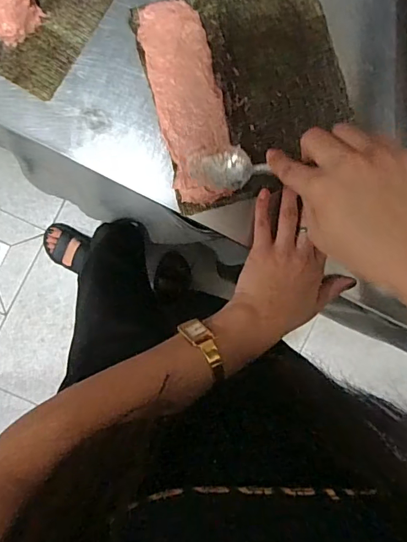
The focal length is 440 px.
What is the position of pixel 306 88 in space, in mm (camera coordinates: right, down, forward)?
(100, -180, 422)

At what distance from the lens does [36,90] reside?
37.6cm

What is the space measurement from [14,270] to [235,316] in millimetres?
978

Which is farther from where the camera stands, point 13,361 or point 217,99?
point 13,361

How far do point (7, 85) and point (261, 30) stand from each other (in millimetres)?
243

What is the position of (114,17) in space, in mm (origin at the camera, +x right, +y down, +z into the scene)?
(-82, -235, 383)

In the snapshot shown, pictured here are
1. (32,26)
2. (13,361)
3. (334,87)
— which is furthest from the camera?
(13,361)

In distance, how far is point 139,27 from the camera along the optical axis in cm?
38.6

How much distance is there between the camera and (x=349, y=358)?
1365 mm

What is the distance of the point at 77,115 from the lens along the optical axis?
0.391 metres

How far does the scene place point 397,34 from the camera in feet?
1.423

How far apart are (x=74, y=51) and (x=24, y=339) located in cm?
100.2

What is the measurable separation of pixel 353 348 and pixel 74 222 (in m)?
0.888

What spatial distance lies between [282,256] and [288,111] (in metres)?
0.144

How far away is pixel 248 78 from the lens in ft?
1.346

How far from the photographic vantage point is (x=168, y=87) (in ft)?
1.279

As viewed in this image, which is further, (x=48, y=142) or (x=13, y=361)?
(x=13, y=361)

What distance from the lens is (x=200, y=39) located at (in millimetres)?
390

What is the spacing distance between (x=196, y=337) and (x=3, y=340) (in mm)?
1023

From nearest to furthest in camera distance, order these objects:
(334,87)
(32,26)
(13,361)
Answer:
(32,26), (334,87), (13,361)

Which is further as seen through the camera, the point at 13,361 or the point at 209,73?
the point at 13,361

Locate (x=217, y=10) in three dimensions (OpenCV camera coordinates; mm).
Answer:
(13, -246, 393)

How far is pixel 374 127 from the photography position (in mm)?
440
